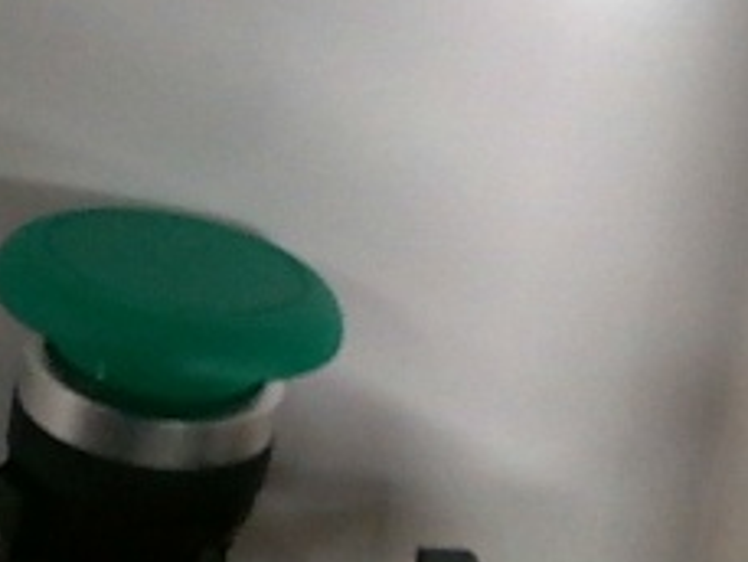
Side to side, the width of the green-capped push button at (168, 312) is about 1.5 inches.
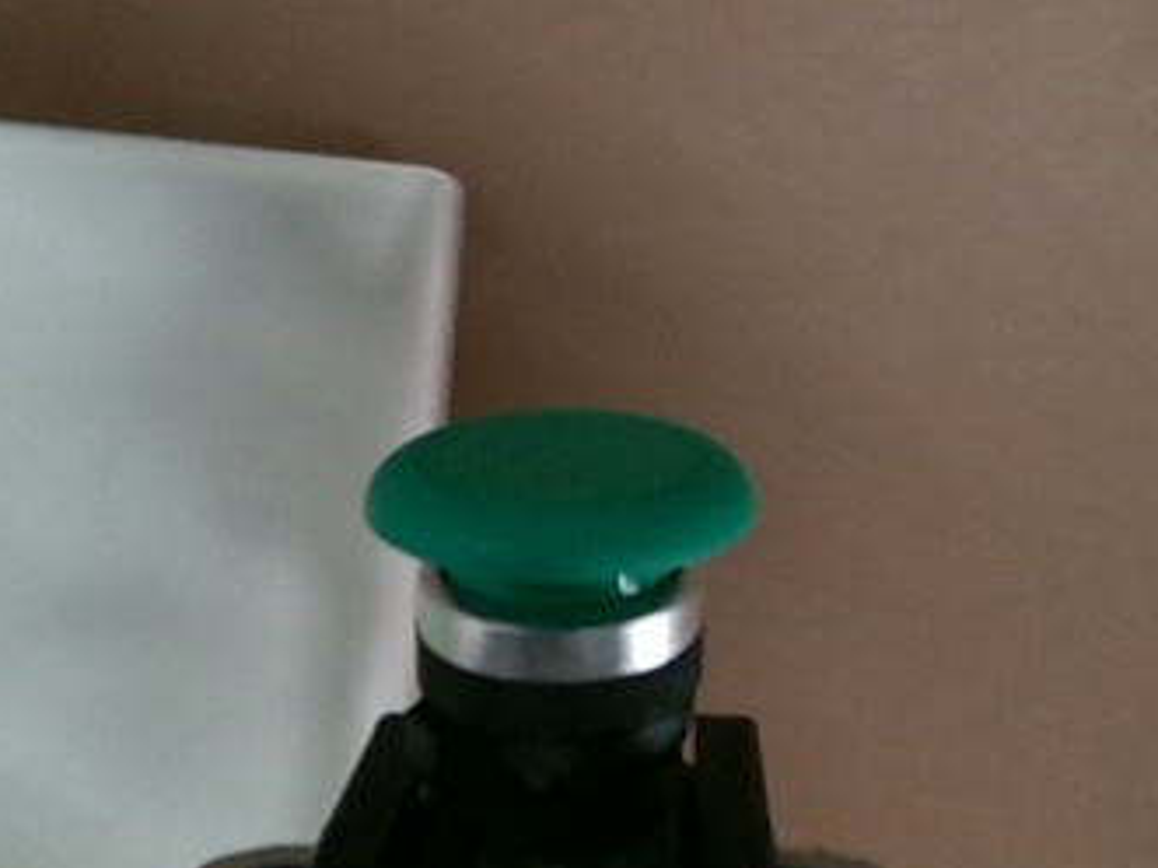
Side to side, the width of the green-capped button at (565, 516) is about 1.5 inches.
